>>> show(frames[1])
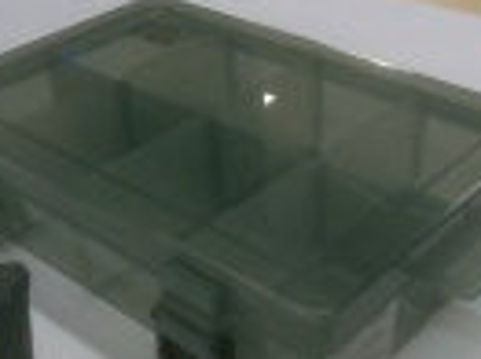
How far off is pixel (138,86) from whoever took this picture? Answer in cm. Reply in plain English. The camera is separated from pixel (138,86) by 32.3 cm.
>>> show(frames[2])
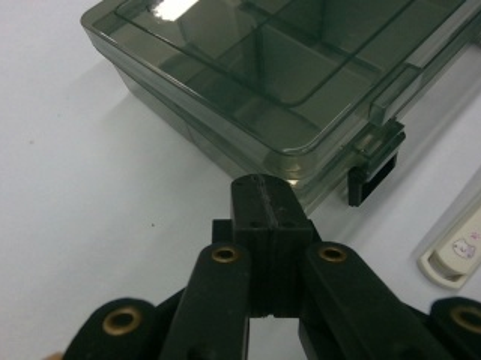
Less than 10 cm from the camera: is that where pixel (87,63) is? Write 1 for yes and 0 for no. 0
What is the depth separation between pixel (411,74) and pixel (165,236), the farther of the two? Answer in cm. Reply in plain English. With pixel (411,74) set to zero depth, pixel (165,236) sits at 2.6 cm.
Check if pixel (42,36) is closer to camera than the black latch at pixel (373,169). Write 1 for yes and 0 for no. 0
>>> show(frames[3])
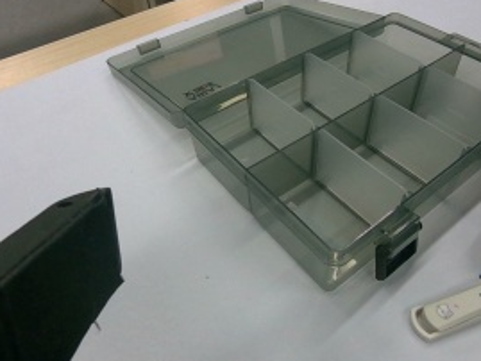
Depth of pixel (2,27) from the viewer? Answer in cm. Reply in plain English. The estimated depth of pixel (2,27) from the camera is 191.0 cm.
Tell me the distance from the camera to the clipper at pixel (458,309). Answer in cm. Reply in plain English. The estimated depth of the clipper at pixel (458,309) from the camera is 17.4 cm.
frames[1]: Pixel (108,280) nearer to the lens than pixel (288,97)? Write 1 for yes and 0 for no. 1
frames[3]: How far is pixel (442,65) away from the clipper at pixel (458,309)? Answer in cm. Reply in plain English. distance from pixel (442,65) to the clipper at pixel (458,309) is roughly 16.2 cm
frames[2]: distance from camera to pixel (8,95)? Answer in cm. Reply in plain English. Pixel (8,95) is at a depth of 19.8 cm.
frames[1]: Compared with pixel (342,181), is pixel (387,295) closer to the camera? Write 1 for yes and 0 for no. 1
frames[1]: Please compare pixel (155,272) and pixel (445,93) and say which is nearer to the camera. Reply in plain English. Weighing pixel (155,272) against pixel (445,93) for camera distance, the nearer is pixel (155,272).
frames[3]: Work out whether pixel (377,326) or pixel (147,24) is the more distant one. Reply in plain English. From the camera's viewpoint, the farther of pixel (377,326) and pixel (147,24) is pixel (147,24).
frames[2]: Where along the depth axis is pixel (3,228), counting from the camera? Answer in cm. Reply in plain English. Along the camera's viewing axis, pixel (3,228) is 15.4 cm out.
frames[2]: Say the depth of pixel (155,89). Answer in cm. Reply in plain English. The camera is separated from pixel (155,89) by 13.7 cm.
